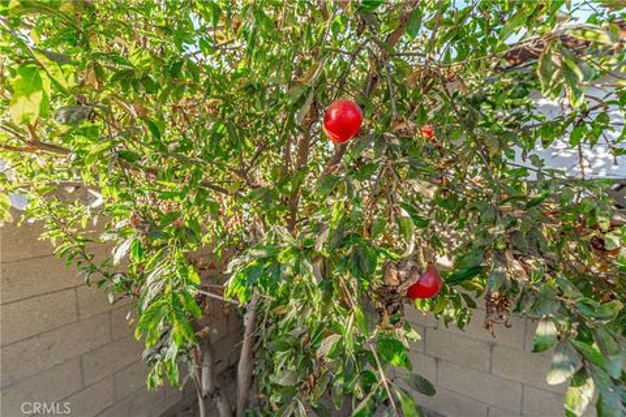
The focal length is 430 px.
[request] Which is farther away in this picture, the green leaf seen at (29, 94) or the cinder block seen at (500, 331)?
[reply] the cinder block
[request] how wide the ripe pomegranate seen at (342, 120) is (inches)?
[reply] about 2.8 in
[request] Estimate the distance that separates the ripe pomegranate seen at (342, 120) and the green leaf seen at (29, 94). Measure in inches.
[reply] about 20.4 in
[request] Measure longest side of the green leaf seen at (29, 94). Measure in inches.
[reply] about 3.1 in
